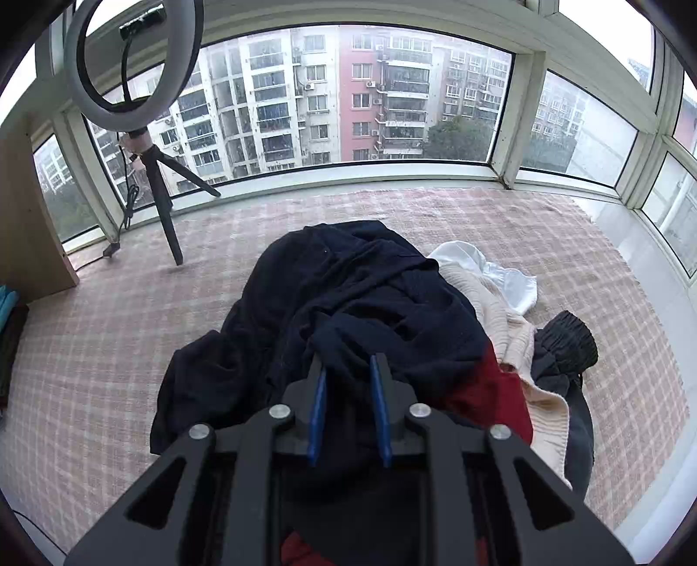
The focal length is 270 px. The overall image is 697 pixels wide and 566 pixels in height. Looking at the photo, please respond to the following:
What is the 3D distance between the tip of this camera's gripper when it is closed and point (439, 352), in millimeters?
54

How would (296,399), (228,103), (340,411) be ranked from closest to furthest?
1. (296,399)
2. (340,411)
3. (228,103)

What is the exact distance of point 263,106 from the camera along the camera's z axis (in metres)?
0.355

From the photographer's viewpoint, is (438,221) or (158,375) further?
(438,221)

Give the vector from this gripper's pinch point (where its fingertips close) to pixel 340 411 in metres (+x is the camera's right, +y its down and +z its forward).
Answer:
(-0.006, 0.023, -0.007)

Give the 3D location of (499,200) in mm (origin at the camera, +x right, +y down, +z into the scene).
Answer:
(300, -178, 454)

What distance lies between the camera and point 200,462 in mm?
51

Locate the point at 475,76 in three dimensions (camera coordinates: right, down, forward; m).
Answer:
(0.237, -0.400, 0.341)

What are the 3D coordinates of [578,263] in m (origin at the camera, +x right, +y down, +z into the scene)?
(0.420, -0.049, 0.357)

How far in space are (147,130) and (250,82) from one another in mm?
181

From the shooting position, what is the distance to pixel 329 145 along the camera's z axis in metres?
0.435

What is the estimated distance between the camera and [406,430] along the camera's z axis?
7.2cm

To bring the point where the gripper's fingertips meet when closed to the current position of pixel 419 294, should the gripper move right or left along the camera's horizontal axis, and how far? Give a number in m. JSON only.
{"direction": "right", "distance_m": 0.051}

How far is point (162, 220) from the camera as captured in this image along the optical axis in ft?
1.049

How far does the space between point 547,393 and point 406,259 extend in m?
0.171

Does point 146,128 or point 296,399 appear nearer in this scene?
point 296,399

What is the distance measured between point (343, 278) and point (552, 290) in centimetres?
32.2

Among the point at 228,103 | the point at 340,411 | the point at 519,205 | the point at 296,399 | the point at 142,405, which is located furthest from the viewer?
the point at 519,205

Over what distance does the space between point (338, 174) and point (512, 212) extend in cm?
33.8

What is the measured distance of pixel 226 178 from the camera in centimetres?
44.3

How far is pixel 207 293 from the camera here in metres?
0.323

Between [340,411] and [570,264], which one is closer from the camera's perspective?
[340,411]

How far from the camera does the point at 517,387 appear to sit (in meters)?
0.132

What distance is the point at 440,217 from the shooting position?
0.411m

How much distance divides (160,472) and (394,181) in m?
0.513

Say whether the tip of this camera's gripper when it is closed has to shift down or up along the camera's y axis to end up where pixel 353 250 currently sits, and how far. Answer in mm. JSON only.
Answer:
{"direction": "up", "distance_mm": 76}

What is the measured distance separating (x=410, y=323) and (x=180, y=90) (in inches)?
12.68
